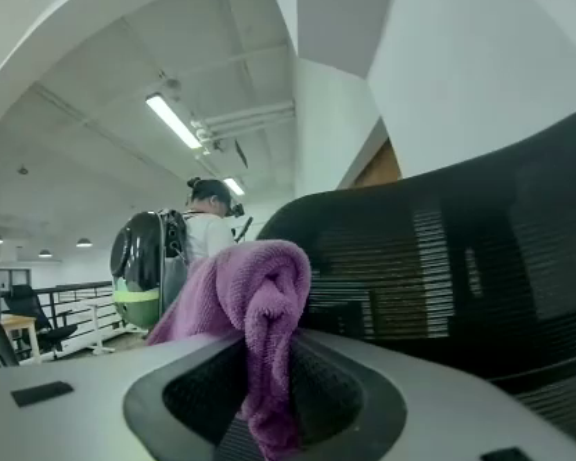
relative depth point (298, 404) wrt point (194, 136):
-2.51m
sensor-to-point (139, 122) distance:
2.45m
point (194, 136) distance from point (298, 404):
3.16m
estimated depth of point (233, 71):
2.02m
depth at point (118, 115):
2.16m
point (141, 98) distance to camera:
2.05m
